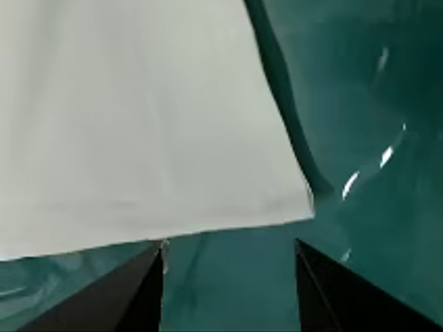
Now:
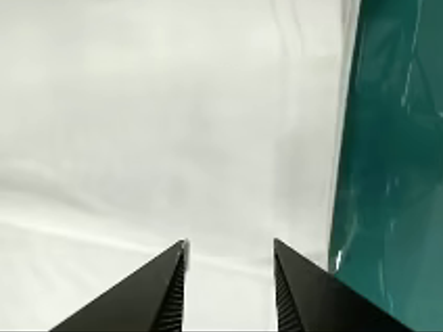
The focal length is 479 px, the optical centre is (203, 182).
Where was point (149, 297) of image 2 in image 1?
on the gripper
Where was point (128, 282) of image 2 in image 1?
on the gripper
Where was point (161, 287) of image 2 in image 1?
on the gripper
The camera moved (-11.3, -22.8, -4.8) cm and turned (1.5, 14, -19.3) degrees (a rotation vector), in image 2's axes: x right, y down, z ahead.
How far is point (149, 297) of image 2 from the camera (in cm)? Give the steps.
Same point in image 1: it moves with the camera, so can't triangulate
Depth ≈ 12.0 cm
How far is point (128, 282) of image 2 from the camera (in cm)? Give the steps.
Same point in image 1: it moves with the camera, so can't triangulate
Depth ≈ 12.8 cm
